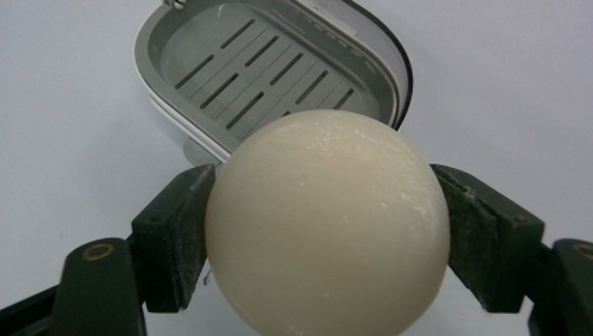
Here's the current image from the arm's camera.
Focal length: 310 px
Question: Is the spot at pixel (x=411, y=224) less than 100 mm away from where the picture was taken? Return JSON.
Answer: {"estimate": true}

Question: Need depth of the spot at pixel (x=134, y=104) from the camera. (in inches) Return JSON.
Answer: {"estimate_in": 7.6}

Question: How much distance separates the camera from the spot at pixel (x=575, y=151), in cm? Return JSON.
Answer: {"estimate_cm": 16.7}

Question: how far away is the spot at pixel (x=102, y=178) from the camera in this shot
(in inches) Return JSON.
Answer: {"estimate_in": 7.3}

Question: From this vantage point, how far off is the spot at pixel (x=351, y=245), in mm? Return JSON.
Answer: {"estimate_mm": 75}

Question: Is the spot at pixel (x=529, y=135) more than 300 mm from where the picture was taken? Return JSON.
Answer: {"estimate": false}

